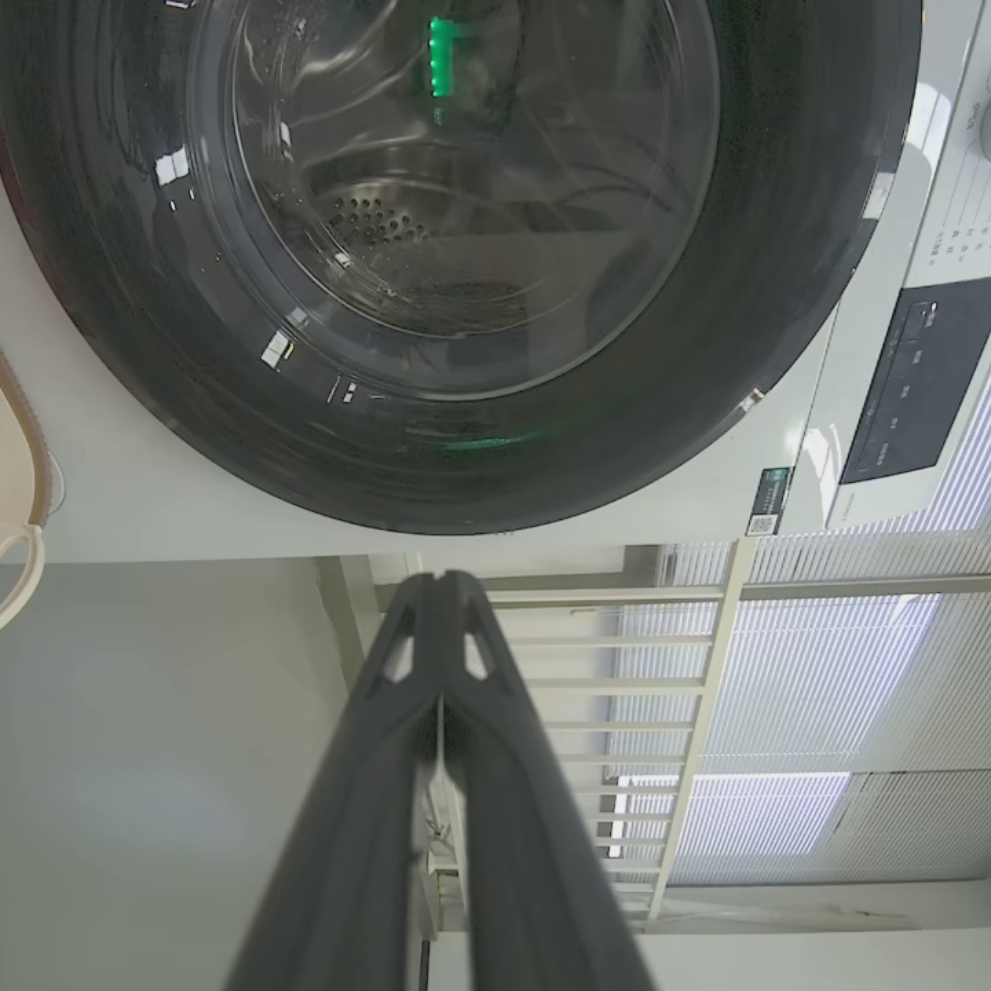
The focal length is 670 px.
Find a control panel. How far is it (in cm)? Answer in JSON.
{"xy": [921, 373], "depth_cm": 45.8}
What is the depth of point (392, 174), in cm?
43.2
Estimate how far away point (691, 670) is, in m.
2.02
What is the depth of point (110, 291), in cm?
40.1
